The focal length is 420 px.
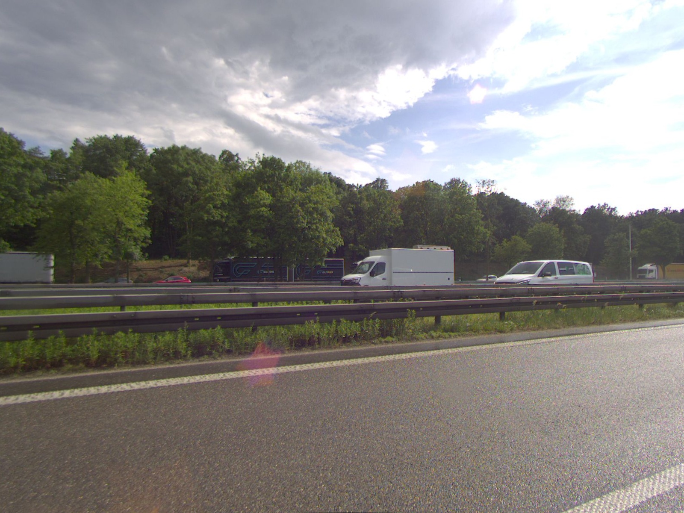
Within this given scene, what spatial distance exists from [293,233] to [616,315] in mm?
31401

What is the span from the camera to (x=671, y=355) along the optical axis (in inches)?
264

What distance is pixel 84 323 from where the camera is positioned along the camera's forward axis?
5865 mm

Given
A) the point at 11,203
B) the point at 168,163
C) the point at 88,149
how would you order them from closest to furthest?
the point at 11,203, the point at 168,163, the point at 88,149

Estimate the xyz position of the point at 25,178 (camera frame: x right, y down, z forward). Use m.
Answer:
(-22.03, -5.21, 29.99)

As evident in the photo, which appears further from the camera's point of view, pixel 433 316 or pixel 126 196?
pixel 126 196

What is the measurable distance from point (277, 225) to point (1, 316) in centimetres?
3067

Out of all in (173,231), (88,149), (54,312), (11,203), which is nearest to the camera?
(54,312)

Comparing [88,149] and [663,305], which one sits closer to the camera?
[663,305]

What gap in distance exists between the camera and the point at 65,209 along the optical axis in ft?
117

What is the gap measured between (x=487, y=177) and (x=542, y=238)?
11908 mm

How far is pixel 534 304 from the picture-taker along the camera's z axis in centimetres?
1000

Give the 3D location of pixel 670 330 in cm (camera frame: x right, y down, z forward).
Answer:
(724, 157, 905)

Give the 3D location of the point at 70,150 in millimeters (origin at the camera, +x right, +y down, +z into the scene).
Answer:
(-46106, -17348, 72999)

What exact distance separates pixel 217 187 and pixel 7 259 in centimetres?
2334

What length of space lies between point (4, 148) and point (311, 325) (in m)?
33.8

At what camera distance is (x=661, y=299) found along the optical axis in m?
13.6

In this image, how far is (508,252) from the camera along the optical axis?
49236mm

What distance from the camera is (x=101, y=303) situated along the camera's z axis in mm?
6151

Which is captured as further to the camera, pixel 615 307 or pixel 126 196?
pixel 126 196

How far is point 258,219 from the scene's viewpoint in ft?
119

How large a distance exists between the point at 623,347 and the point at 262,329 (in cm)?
633

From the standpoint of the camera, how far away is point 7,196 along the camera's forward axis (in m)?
29.3
